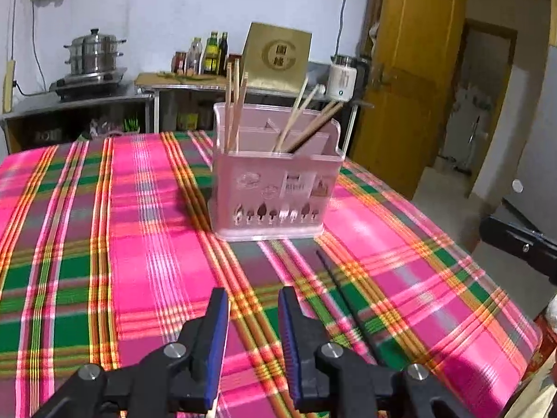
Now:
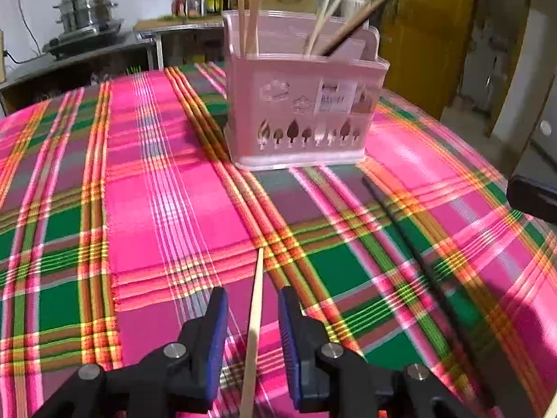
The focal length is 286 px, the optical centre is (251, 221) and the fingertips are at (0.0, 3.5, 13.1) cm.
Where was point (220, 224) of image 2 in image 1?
[199, 282]
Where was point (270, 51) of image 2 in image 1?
[247, 148]
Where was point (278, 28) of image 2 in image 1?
[257, 123]
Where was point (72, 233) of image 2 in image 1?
[82, 276]
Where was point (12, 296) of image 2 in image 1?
[30, 319]
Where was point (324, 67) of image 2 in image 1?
[289, 162]
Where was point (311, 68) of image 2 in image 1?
[279, 163]
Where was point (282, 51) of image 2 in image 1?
[256, 149]
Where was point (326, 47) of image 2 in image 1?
[292, 145]
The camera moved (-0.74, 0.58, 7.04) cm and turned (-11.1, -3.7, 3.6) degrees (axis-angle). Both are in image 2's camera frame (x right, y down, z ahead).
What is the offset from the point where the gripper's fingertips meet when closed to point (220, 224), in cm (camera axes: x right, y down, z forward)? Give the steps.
Match in image 1: (199, 282)
Lens distortion: small
Corrected for the turn = (199, 282) rotated by (11.1, 3.7, -3.6) degrees = (221, 228)
Shift in y = 228 − 224 = 4 px, too small to triangulate
Estimated depth ≈ 21.7 cm
Right of the camera = (x − centre x) × depth / focal length = (220 − 251) × 21.7 / 286 = -2.4 cm
Down from the camera = (y − centre y) × depth / focal length = (224 − 221) × 21.7 / 286 = 0.2 cm
Offset = (right, down, depth) − fingertips = (-2.4, 0.2, 21.7) − (0.0, 3.5, 13.1) = (-2.4, -3.3, 8.6) cm
Is that point where the fingertips would close? no
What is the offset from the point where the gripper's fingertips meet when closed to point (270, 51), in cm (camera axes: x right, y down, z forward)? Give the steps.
Match in image 1: (247, 148)
Lens distortion: too large to triangulate
Estimated depth ≈ 22.7 cm
Right of the camera ≈ 1.8 cm
Down from the camera ≈ -15.6 cm
Offset = (right, down, depth) − fingertips = (1.8, -15.6, 22.7) − (0.0, 3.5, 13.1) = (1.8, -19.1, 9.6) cm
Is that point where the fingertips would close? no
